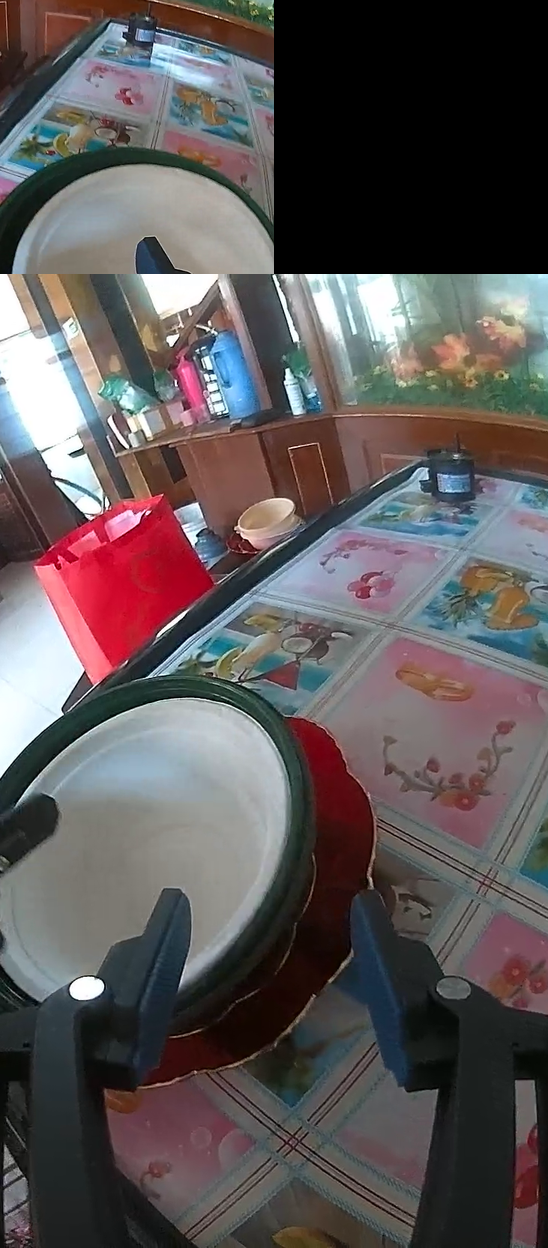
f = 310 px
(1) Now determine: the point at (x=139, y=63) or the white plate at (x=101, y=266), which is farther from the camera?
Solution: point at (x=139, y=63)
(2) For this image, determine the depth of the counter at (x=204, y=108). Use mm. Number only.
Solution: 439
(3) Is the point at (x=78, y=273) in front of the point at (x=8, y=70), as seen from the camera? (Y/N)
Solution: Y
